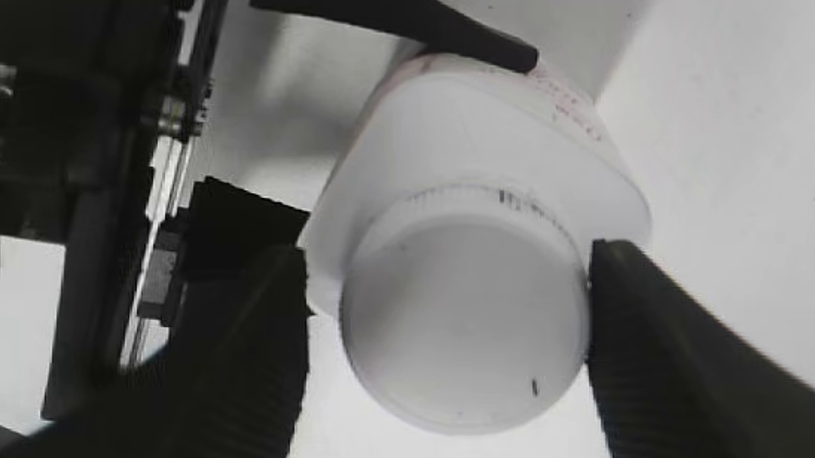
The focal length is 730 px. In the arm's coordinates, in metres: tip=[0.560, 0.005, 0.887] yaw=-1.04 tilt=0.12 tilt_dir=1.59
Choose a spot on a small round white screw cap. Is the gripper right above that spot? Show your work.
Small round white screw cap: pixel (466, 330)
Going straight down, the gripper lands at: (448, 298)
Gap right in the picture ≈ 0.004 m
Gap up in the picture ≈ 0.000 m
Picture right, in the arm's axes = (cos(yaw), sin(yaw)) = (cos(-1.04), sin(-1.04)) = (0.506, -0.862)
Picture up, in the arm's axes = (-sin(yaw), cos(yaw)) = (0.862, 0.506)
Move = gap right × picture right + gap up × picture up = 0.004 × (0.506, -0.862) + 0.000 × (0.862, 0.506) = (0.002, -0.003) m
Goal = tip + move = (0.560, 0.005) + (0.002, -0.003) = (0.562, 0.002) m
Length of the move = √(0.002² + (-0.003)²) = 0.004 m
Lined up (within 0.02 m)? 0.004 < 0.02, so yes
